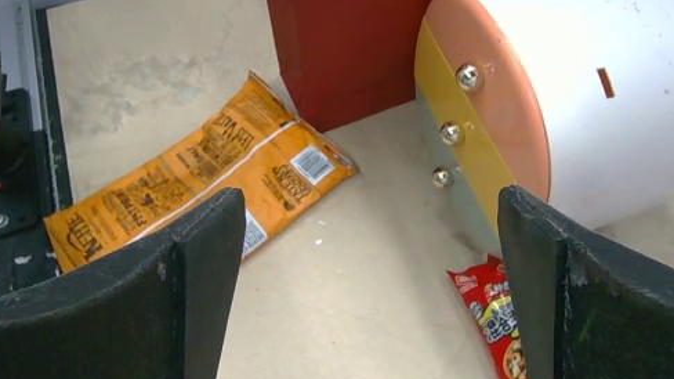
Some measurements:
Is the separation between the small red packet at x=481, y=284 and the tool tip below 20 cm?
A: Yes B: No
Answer:
B
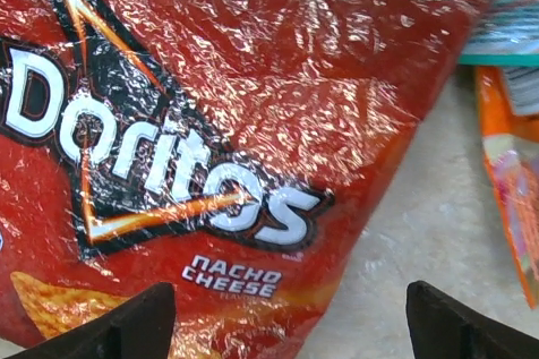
Is the separation between the chip bag at x=198, y=128 and the tool tip below 4 cm?
A: No B: Yes
Answer:
A
